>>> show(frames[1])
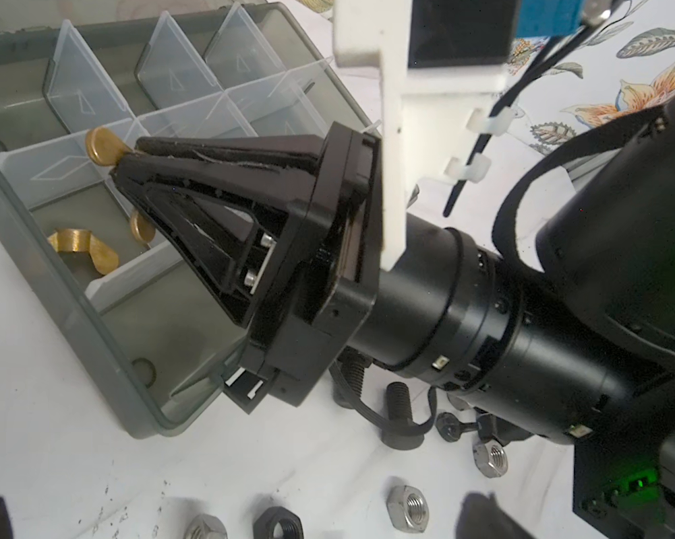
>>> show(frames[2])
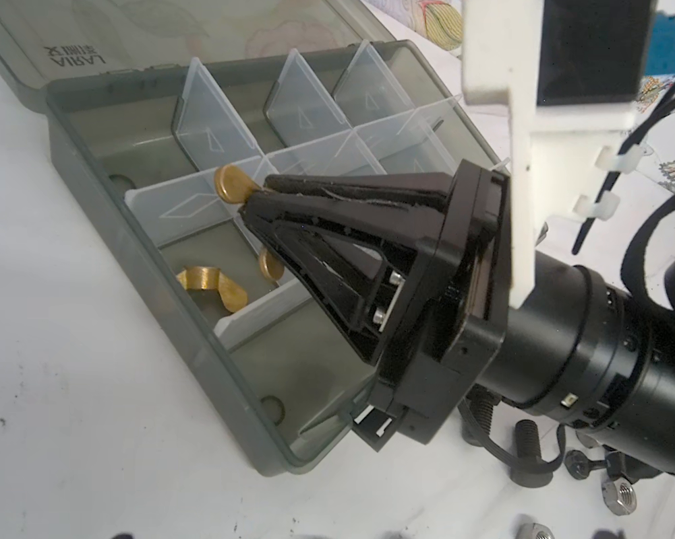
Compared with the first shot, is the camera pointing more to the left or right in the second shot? left
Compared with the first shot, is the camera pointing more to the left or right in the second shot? left
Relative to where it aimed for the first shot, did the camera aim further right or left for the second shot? left
